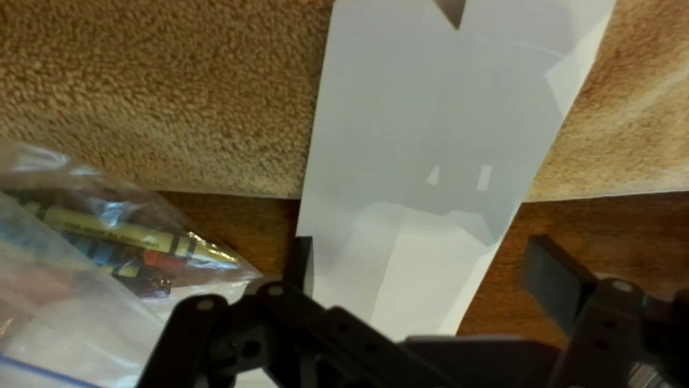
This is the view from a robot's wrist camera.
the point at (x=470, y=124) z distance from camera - 16.9 centimeters.
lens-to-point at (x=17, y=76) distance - 11.7 centimeters.
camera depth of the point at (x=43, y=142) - 13.1 centimeters.
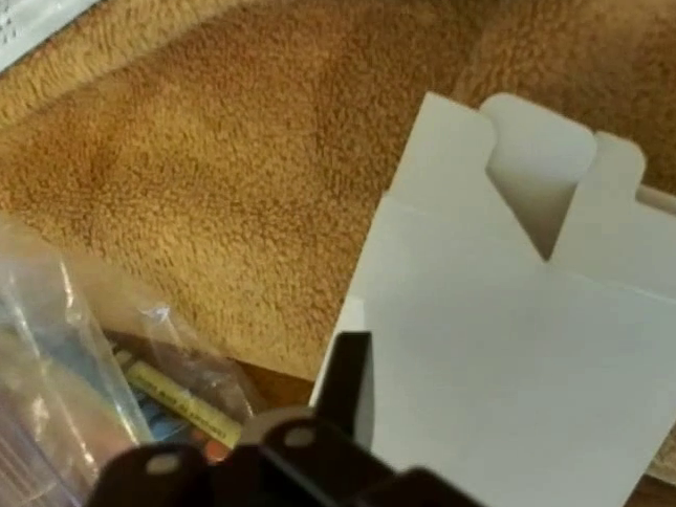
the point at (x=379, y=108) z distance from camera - 20.9 centimeters.
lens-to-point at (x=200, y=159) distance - 23.6 centimeters.
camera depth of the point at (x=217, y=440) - 25.3 centimeters.
